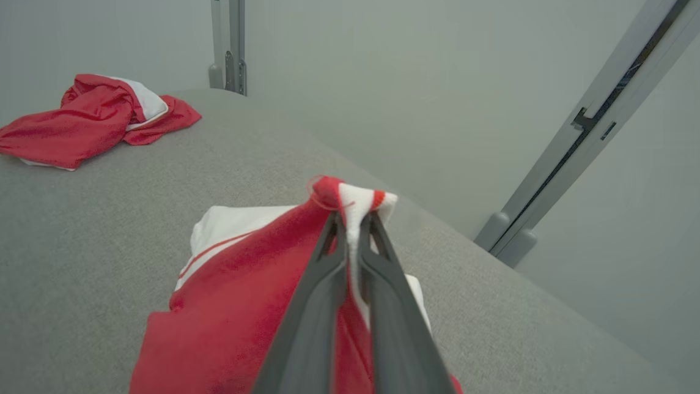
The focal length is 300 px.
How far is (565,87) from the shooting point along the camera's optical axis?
52.3 cm

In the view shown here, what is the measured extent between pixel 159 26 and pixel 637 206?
112.9 centimetres

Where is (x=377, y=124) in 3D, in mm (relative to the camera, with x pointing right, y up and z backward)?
(74, 193, -803)

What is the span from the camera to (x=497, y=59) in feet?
1.873

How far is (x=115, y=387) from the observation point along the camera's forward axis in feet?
0.663

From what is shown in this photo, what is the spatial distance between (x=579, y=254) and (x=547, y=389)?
1.497 ft

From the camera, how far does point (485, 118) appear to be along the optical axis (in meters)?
0.628

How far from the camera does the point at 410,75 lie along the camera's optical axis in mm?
691

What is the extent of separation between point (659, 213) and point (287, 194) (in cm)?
61.9

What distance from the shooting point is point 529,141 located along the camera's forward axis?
59.4cm

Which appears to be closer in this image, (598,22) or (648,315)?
(598,22)

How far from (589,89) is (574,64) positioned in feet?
0.161

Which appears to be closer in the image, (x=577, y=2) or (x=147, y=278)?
(x=147, y=278)

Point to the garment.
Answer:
[226,315]

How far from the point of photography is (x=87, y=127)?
0.349 m

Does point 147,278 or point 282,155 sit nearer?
point 147,278

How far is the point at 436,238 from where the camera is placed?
38.8 cm

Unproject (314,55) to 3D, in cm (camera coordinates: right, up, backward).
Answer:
(-9.9, 40.0, -84.0)
